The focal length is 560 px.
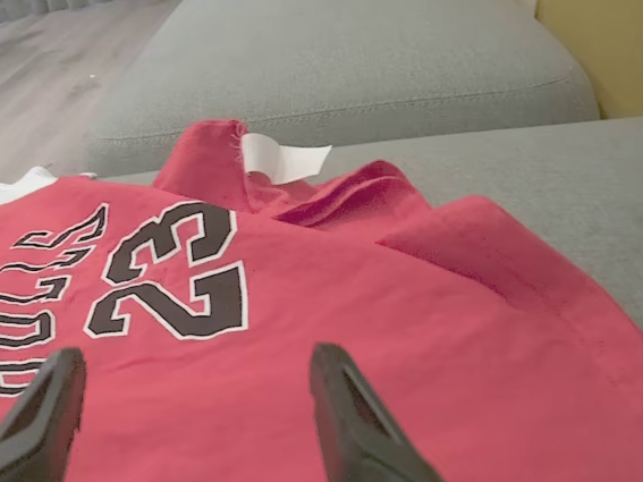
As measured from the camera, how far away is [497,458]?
191mm

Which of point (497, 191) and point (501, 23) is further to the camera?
point (501, 23)

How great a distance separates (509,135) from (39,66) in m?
2.433

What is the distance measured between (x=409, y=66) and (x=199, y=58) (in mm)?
253

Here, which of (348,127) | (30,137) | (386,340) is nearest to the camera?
(386,340)

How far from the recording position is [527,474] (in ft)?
0.613

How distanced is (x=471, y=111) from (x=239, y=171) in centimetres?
33.8

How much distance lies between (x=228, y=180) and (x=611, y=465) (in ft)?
0.747

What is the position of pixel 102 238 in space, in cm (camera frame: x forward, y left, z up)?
(31.5, 12.8, 0.3)

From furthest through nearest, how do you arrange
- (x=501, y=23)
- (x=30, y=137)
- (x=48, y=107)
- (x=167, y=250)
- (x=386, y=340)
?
(x=48, y=107) → (x=30, y=137) → (x=501, y=23) → (x=167, y=250) → (x=386, y=340)

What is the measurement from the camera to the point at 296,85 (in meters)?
0.625

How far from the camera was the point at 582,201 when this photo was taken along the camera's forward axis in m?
0.326

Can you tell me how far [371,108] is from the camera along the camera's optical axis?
60.4 cm

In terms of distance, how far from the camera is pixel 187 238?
282 millimetres

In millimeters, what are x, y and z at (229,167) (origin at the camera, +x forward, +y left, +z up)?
(335, 54, 43)

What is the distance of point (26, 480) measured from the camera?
0.226 feet

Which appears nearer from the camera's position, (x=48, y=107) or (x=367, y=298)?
(x=367, y=298)

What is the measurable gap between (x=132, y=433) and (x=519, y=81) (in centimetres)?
54.2

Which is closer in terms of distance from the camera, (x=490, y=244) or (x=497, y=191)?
(x=490, y=244)

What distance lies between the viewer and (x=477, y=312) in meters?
0.235

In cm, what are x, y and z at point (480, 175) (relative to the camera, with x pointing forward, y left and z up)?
(36.3, -8.9, 3.6)

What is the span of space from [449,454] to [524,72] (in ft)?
1.691

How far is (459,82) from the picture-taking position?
61.3 cm
